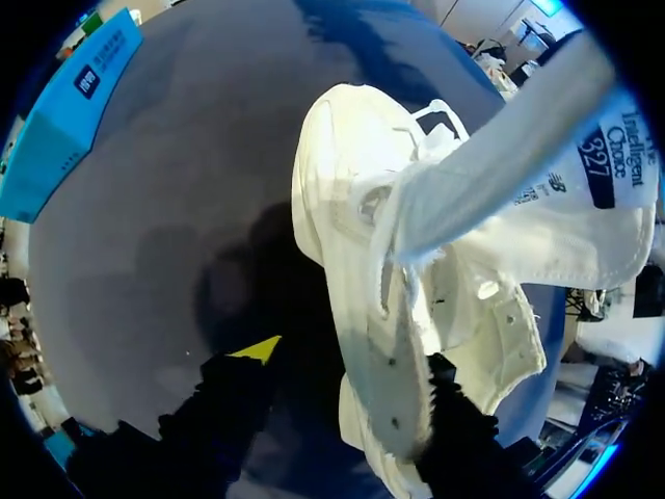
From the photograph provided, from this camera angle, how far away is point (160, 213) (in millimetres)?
142

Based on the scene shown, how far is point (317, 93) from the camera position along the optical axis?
16.8 cm

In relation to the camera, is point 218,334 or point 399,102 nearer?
point 218,334

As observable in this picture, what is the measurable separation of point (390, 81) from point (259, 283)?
9.56 inches

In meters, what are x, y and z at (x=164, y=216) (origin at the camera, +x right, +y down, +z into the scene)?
(-0.138, -0.032, 0.143)

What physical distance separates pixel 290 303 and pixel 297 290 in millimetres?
10

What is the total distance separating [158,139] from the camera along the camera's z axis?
0.477 ft

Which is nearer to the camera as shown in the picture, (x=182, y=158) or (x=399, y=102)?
(x=182, y=158)

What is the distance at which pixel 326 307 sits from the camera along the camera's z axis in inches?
6.07

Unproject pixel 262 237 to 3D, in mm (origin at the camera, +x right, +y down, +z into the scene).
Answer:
(-49, -12, 152)

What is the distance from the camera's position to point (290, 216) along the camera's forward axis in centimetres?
15.6

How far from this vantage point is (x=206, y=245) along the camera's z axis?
0.146m

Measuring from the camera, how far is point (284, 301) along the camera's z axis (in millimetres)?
150

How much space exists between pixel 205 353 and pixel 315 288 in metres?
0.103

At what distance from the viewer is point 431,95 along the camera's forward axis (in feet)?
0.610

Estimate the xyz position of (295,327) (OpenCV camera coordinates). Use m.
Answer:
(-0.025, 0.052, 0.150)

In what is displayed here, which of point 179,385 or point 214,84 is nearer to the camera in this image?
point 179,385

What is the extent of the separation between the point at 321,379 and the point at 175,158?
22.5 cm

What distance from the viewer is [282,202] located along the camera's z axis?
0.156m

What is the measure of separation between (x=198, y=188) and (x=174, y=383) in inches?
6.68

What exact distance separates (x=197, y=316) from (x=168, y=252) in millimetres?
57
